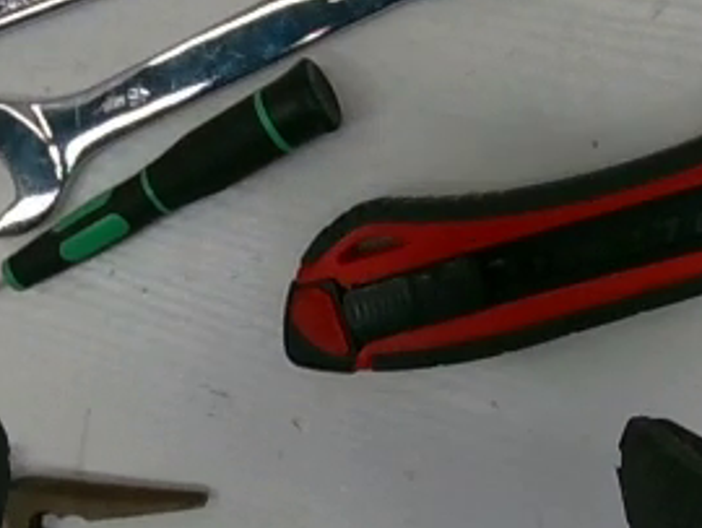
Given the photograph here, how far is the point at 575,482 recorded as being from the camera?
0.810ft

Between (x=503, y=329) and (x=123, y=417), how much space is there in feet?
0.348

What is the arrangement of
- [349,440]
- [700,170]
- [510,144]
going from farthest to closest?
[349,440], [510,144], [700,170]

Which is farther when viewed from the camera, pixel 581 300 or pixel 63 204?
pixel 63 204

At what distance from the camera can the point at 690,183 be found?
21.2 cm

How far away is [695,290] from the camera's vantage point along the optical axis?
0.217 m

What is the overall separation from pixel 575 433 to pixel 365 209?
74 mm

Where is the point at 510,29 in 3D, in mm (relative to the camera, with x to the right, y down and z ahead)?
(36, -52, 232)

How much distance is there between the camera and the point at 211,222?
254 millimetres

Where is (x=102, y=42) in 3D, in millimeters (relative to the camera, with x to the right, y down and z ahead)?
(-61, -54, 252)

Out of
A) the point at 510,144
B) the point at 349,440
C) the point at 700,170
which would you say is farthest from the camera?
the point at 349,440

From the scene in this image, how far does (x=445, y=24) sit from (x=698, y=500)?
0.468ft

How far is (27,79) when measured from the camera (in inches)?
10.14

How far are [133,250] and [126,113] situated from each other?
0.114 ft

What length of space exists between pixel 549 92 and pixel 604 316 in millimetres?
52

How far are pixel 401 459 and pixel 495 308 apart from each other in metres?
0.052

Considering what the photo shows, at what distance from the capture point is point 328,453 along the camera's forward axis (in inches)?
10.17

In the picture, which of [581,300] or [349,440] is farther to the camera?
[349,440]

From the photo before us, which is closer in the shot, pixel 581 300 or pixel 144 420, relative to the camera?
pixel 581 300

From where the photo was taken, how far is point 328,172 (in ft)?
0.806

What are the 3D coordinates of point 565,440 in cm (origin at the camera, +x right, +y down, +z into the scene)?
(5.1, 4.2, 24.6)

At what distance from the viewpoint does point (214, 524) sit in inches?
10.57

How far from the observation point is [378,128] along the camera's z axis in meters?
0.242
